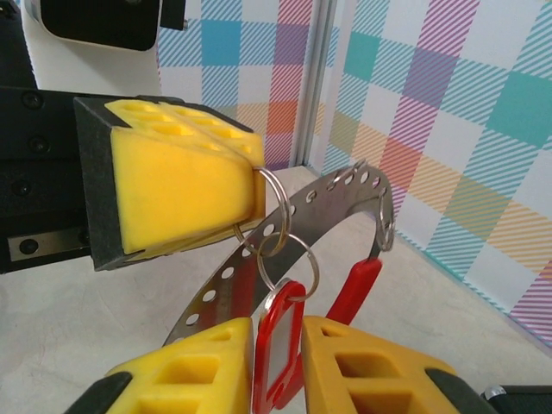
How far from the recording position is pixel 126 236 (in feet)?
0.30

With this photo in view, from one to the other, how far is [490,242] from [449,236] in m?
0.07

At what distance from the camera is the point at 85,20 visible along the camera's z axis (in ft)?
0.40

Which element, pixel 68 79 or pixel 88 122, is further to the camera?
pixel 68 79

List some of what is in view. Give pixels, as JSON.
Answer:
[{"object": "keyring", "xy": [281, 244]}, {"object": "red key", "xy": [274, 324]}]

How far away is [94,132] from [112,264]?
0.132 ft

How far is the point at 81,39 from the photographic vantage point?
4.91 inches

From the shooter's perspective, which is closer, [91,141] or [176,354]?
[176,354]

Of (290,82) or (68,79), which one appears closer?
(68,79)

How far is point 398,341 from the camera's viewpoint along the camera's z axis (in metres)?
0.49

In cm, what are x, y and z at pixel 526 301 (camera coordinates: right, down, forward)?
(41.3, 15.1, 54.5)

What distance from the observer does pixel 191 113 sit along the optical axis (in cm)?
12.7

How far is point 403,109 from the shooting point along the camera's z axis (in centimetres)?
67.0

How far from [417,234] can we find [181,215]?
691 mm

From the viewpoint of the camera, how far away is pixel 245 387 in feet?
0.23

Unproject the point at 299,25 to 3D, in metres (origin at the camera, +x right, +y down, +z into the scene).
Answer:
(0.063, -0.416, 0.767)

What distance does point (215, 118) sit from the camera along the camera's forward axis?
124mm

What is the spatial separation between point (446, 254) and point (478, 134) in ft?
0.76
